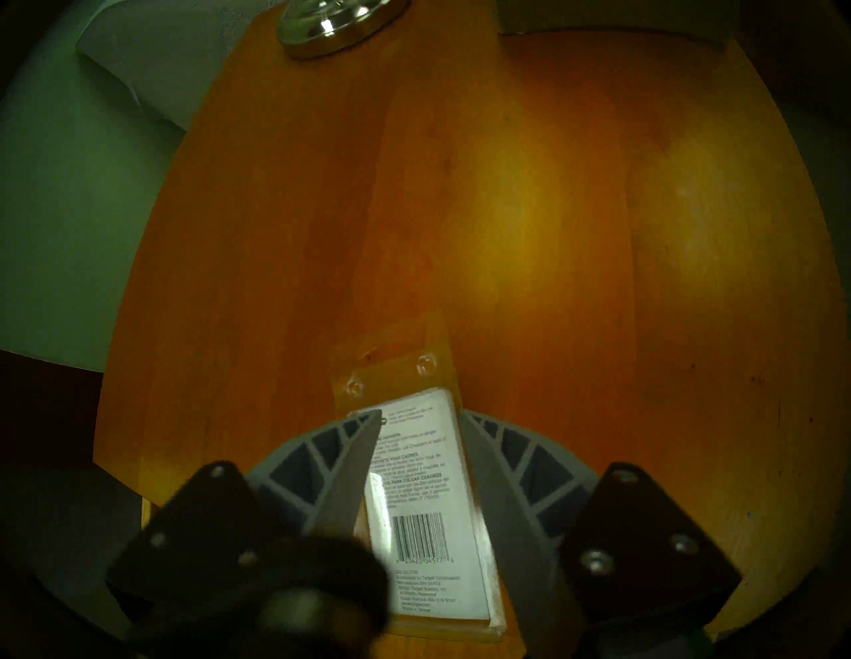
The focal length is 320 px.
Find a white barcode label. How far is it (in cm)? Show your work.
Location: (418, 534)
Edges: (418, 514), (422, 563)
Apparent size = √((422 − 418)² + (563 − 514)²) = 49 px
True size ≈ 2.2 cm
Depth = focal length × true size / apparent size = 320 × 2.2 / 49 = 14.4 cm
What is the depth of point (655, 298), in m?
0.15
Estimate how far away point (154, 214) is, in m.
0.29
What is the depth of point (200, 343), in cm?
22.7
